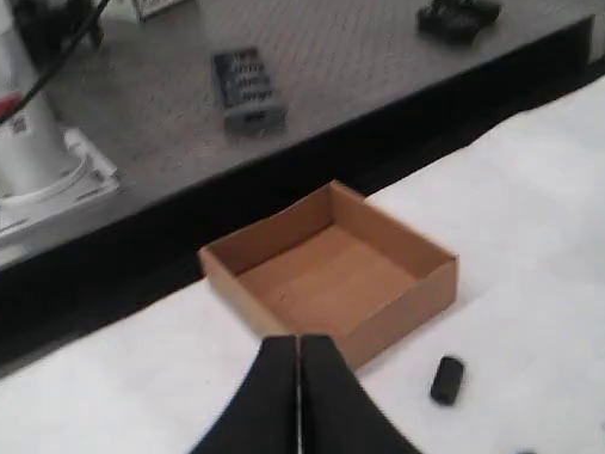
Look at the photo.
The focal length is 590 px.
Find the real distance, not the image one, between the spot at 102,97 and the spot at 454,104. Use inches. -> roughly 16.4 in
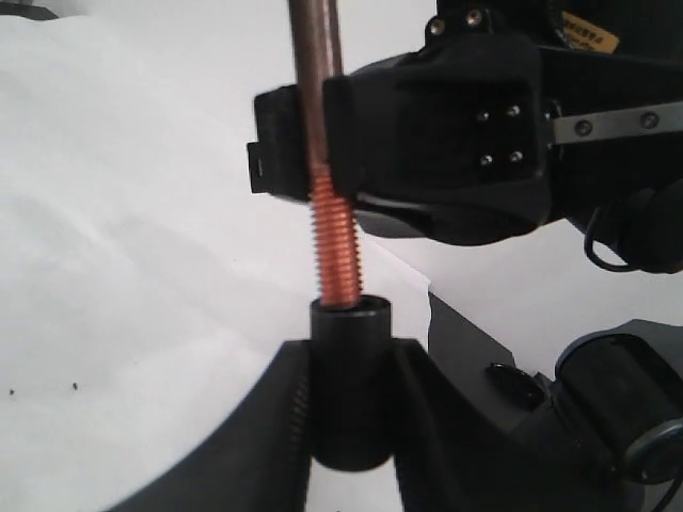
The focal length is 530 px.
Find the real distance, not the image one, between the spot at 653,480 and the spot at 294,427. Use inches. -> roughly 15.3 in
